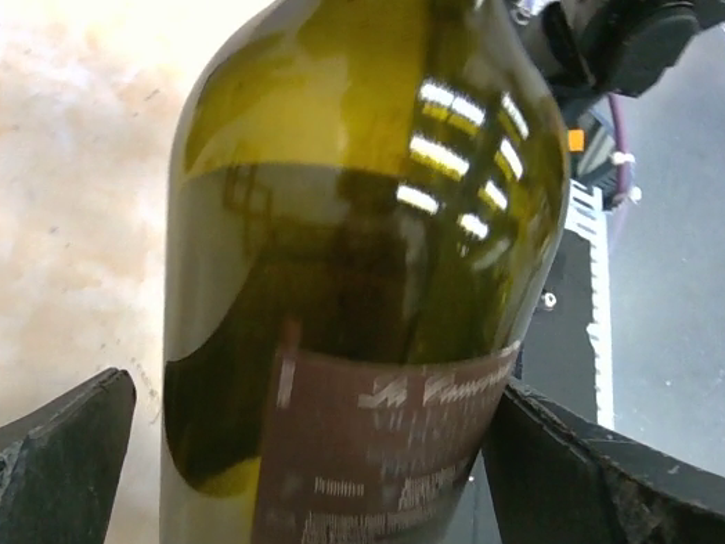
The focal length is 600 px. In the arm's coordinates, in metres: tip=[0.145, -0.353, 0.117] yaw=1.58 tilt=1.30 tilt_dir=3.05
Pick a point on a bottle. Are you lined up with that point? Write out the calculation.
Bottle: pixel (371, 168)
Going straight down, the gripper lands at: (301, 385)
Offset right in the picture ≈ -0.015 m, ignoring height (the point only appears right of the landing spot because of the viewpoint)
Offset up in the picture ≈ 0.010 m
Picture right, in the arm's axes = (cos(yaw), sin(yaw)) = (cos(1.58), sin(1.58)) = (-0.009, 1.000)
Picture up, in the arm's axes = (-sin(yaw), cos(yaw)) = (-1.000, -0.009)
Move = offset right × picture right + offset up × picture up = -0.015 × (-0.009, 1.000) + 0.010 × (-1.000, -0.009) = (-0.010, -0.015) m
Goal = tip + move = (0.145, -0.353) + (-0.010, -0.015) = (0.135, -0.368) m
Distance to move = √((-0.010)² + (-0.015)²) = 0.018 m
Lined up (within 0.02 m)? 0.018 < 0.02, so yes
